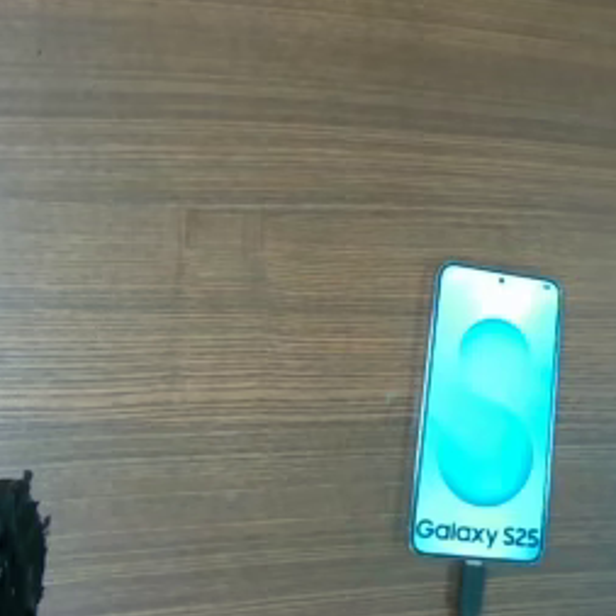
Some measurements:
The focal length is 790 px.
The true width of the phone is seventy millimetres.
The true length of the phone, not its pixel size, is one hundred forty-three millimetres.
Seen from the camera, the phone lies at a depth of four hundred seven millimetres.
